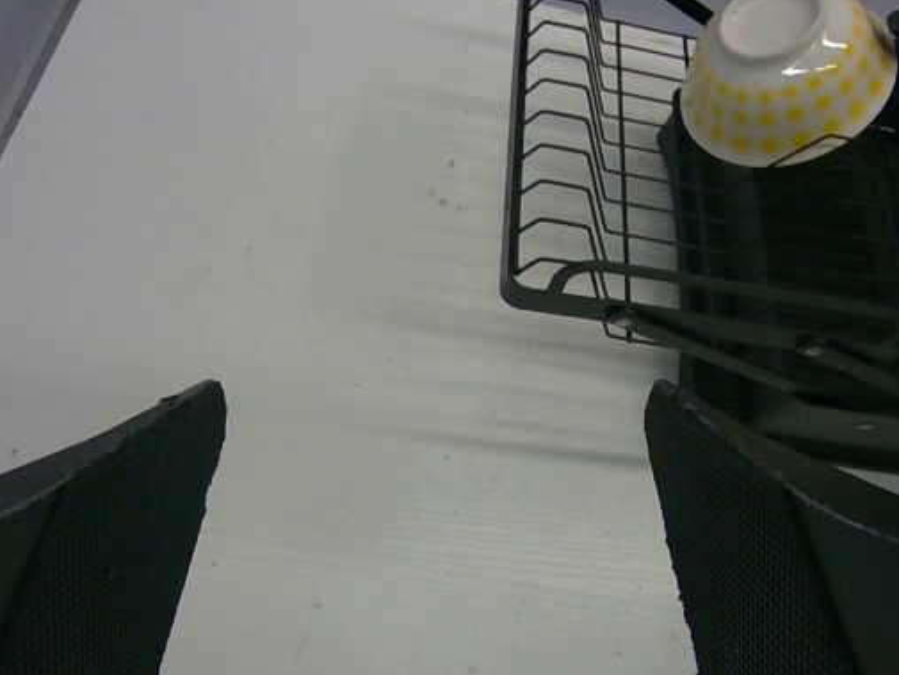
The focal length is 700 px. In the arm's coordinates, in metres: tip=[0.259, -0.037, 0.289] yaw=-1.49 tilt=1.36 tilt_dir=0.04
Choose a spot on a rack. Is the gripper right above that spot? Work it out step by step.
Rack: at (812, 317)
Where the gripper would land: (363, 604)
Offset right in the picture ≈ 0.202 m
Offset up in the picture ≈ 0.112 m
Picture right, in the arm's axes = (cos(yaw), sin(yaw)) = (cos(-1.49), sin(-1.49)) = (0.081, -0.997)
Picture up, in the arm's axes = (-sin(yaw), cos(yaw)) = (0.997, 0.081)
Move = offset right × picture right + offset up × picture up = 0.202 × (0.081, -0.997) + 0.112 × (0.997, 0.081) = (0.128, -0.192) m
Goal = tip + move = (0.259, -0.037) + (0.128, -0.192) = (0.387, -0.229) m
Distance to move = √(0.128² + (-0.192)²) = 0.231 m
Lined up (within 0.02 m)? 0.231 ≥ 0.02, so no
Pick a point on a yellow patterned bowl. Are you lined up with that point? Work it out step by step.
Yellow patterned bowl: at (793, 70)
Where the gripper would land: (363, 604)
Offset right in the picture ≈ 0.205 m
Offset up in the picture ≈ 0.246 m
Picture right, in the arm's axes = (cos(yaw), sin(yaw)) = (cos(-1.49), sin(-1.49)) = (0.081, -0.997)
Picture up, in the arm's axes = (-sin(yaw), cos(yaw)) = (0.997, 0.081)
Move = offset right × picture right + offset up × picture up = 0.205 × (0.081, -0.997) + 0.246 × (0.997, 0.081) = (0.262, -0.184) m
Goal = tip + move = (0.259, -0.037) + (0.262, -0.184) = (0.521, -0.221) m
Distance to move = √(0.262² + (-0.184)²) = 0.320 m
Lined up (within 0.02 m)? 0.320 ≥ 0.02, so no
